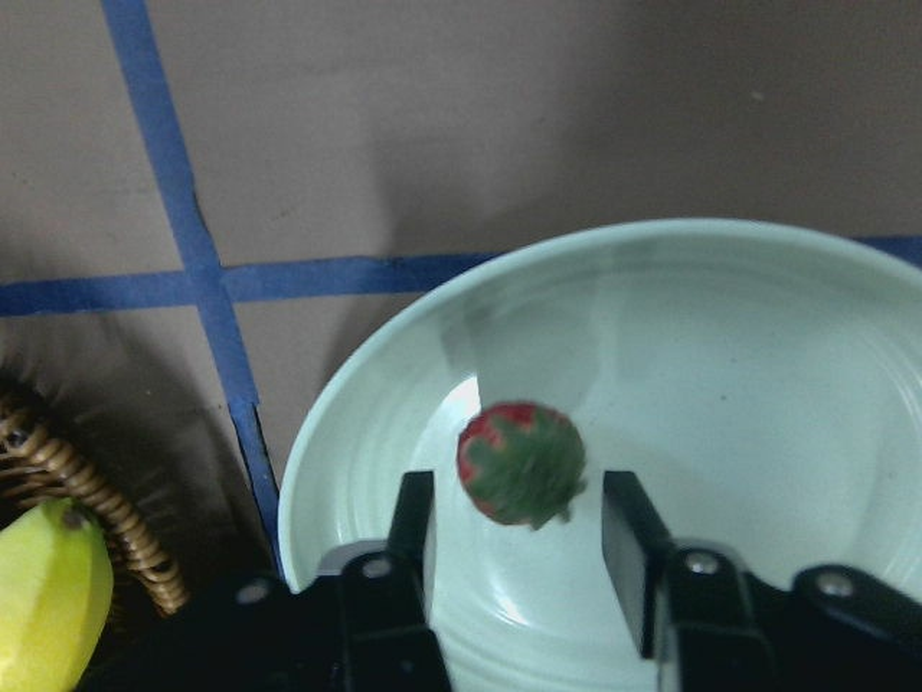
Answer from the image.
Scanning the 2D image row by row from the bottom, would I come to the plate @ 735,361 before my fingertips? No.
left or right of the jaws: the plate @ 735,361 I'd say right.
